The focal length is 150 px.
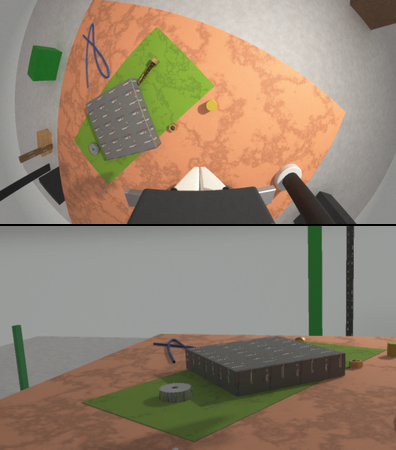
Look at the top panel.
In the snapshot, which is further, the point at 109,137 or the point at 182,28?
the point at 109,137

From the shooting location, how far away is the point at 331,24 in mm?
924

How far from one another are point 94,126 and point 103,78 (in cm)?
14.7

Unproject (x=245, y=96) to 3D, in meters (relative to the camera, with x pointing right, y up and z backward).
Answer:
(0.118, 0.038, -0.348)

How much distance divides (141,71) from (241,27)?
106.9 centimetres

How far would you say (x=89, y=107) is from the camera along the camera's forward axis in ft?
1.18

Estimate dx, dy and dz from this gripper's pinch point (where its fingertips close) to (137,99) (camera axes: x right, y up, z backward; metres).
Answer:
(-0.149, 0.089, -0.202)

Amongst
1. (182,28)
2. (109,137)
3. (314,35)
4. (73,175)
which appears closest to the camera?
(182,28)

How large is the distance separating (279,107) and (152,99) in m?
0.33

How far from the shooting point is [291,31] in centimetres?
102.3

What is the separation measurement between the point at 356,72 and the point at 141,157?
219.1 centimetres

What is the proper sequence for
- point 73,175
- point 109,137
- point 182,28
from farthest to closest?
point 73,175 > point 109,137 > point 182,28

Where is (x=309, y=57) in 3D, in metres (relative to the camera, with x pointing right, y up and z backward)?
(1.035, 0.508, -1.041)

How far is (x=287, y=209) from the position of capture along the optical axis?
1.32 meters

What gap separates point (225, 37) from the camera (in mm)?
329

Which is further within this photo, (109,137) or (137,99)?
(109,137)

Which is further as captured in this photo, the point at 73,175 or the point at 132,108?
the point at 73,175

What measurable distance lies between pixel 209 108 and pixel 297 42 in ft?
4.22

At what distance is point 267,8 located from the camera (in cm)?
101.0

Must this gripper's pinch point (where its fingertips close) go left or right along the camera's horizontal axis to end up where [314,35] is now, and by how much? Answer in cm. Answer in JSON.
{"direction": "right", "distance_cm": 113.3}

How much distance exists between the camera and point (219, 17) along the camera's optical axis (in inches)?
42.51

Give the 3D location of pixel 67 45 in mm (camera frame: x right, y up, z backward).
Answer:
(-1729, 882, -1268)

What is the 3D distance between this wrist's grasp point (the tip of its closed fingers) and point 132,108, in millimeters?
273

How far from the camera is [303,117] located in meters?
0.34

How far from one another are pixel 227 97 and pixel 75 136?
571 millimetres

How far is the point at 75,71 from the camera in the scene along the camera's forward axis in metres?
0.39

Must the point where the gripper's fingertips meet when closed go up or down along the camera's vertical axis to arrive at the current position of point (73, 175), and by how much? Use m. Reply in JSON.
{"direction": "down", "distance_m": 0.250}
